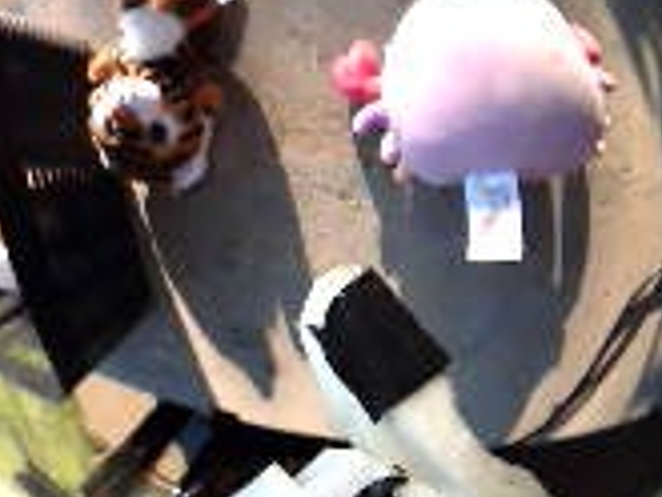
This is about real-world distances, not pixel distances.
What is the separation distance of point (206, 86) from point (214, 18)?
0.05 meters

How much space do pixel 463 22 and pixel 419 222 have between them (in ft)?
0.47

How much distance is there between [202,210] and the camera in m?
0.25

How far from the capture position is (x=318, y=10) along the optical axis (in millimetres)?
190

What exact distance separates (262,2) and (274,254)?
207 mm

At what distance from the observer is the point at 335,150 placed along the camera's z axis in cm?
22.2

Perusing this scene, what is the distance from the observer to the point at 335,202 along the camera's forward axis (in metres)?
0.23

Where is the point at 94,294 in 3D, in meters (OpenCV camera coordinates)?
(-0.194, 0.044, 0.202)

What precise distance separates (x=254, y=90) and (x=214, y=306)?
0.20 meters

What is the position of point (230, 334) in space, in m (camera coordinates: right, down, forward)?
(-0.096, 0.089, 0.290)

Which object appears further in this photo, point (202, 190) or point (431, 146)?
point (202, 190)

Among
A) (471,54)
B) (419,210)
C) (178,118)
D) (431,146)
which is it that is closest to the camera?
(471,54)

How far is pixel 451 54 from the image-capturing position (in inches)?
4.66

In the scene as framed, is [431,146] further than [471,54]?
Yes

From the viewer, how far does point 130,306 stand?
25.1 cm

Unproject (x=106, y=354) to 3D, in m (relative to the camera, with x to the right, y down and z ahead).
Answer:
(-0.195, 0.105, 0.218)

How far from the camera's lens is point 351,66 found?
177 millimetres

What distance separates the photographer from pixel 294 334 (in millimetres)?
279

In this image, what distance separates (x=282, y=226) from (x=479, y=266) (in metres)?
0.16

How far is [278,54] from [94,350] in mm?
291

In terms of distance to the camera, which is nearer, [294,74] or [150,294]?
[294,74]

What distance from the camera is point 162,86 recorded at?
16.7 cm

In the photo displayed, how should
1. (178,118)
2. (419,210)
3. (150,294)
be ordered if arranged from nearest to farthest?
1. (178,118)
2. (419,210)
3. (150,294)
